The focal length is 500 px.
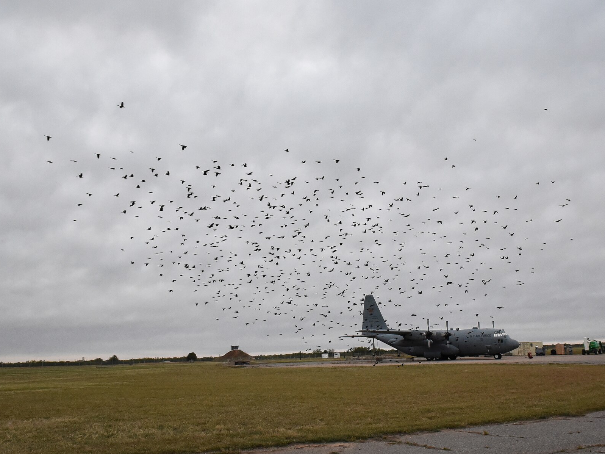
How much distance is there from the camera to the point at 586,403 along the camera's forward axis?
17.3 metres

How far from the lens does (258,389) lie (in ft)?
96.9

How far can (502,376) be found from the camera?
3154cm

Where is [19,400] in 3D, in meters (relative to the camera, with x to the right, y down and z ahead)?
(-15.02, 9.26, 27.63)

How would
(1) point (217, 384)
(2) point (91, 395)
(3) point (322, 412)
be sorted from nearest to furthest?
1. (3) point (322, 412)
2. (2) point (91, 395)
3. (1) point (217, 384)

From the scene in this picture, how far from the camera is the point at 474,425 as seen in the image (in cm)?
1414

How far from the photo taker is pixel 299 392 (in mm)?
26314

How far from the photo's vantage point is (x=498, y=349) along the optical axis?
2509 inches

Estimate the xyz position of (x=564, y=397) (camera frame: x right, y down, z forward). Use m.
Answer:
(10.32, 6.74, 19.16)

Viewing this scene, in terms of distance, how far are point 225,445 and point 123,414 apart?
890 cm

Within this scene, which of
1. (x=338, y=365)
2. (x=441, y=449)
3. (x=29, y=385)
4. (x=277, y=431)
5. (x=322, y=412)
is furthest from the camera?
(x=338, y=365)

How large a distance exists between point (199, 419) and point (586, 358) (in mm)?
53372

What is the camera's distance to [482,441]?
11723 millimetres

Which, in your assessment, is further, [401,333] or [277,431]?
[401,333]

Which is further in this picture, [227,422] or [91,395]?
[91,395]

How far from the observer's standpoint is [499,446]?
1100 centimetres

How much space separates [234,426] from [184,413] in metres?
4.62

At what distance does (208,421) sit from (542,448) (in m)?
10.4

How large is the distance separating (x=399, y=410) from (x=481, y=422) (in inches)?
138

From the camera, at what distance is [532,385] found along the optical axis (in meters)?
24.8

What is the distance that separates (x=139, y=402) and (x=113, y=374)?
44157mm

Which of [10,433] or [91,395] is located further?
[91,395]

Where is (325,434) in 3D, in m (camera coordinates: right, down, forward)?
(0.63, 5.50, 13.26)
